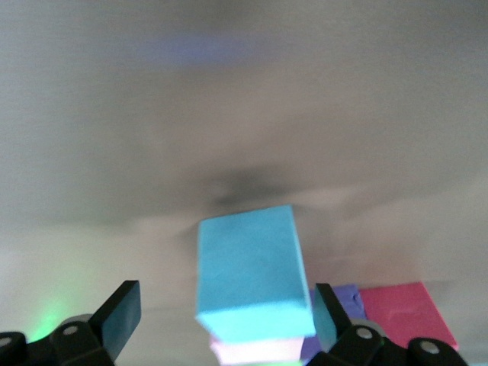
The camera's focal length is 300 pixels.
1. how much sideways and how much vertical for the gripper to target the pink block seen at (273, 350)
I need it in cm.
right 3cm, down 6cm
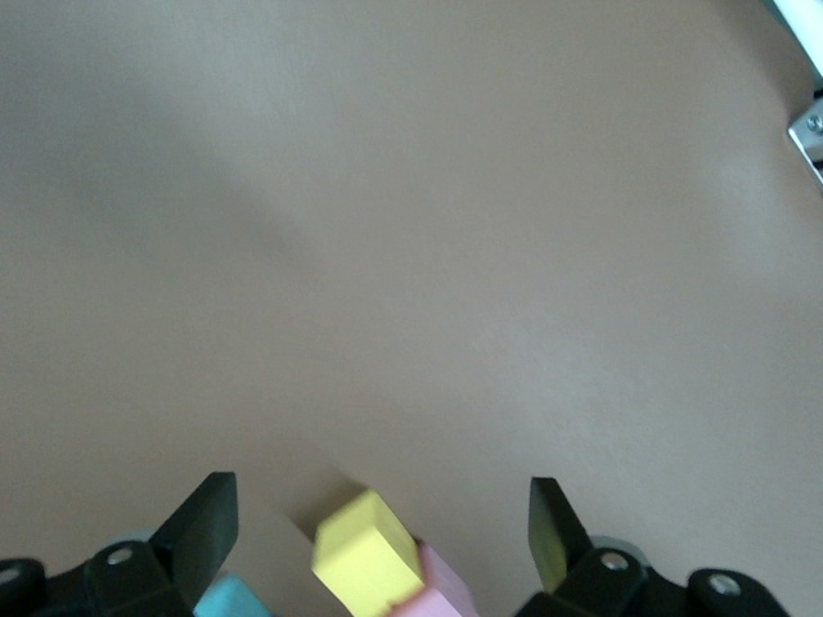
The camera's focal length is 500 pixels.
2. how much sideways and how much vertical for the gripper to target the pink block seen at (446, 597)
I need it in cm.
right 3cm, down 18cm
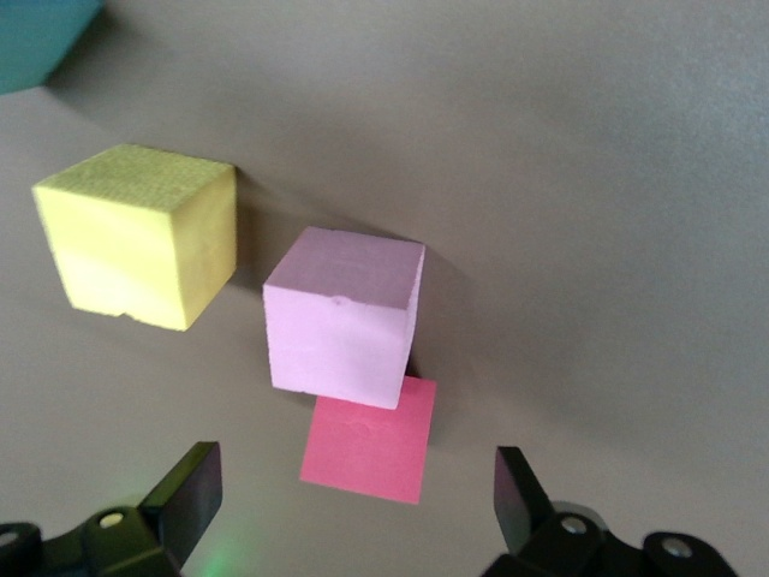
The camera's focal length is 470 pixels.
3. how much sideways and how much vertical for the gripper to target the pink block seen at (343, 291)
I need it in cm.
left 1cm, up 6cm
